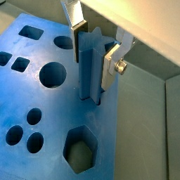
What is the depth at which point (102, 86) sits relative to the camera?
0.434 ft

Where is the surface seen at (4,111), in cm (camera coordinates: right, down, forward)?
(-11.1, 2.2, 14.5)

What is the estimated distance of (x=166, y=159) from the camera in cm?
19.4

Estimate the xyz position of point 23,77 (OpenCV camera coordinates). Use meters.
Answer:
(-0.102, -0.015, 0.173)

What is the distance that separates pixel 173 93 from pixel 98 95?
0.660 feet

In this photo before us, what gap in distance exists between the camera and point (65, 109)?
157 millimetres

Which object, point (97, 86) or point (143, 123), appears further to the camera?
point (143, 123)

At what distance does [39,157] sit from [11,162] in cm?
3.0

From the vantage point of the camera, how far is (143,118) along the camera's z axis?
22.5cm

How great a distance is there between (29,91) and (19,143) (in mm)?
56

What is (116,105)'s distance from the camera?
0.563ft

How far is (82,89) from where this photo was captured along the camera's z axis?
15.0cm

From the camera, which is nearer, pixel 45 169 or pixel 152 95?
pixel 45 169

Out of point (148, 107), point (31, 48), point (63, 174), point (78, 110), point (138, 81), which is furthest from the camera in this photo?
point (138, 81)

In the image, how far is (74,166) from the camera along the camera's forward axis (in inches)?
6.59

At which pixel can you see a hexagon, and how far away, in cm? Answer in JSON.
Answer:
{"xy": [79, 149], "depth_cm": 17.8}

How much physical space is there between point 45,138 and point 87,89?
7.1 centimetres

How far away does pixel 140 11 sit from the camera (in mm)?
70
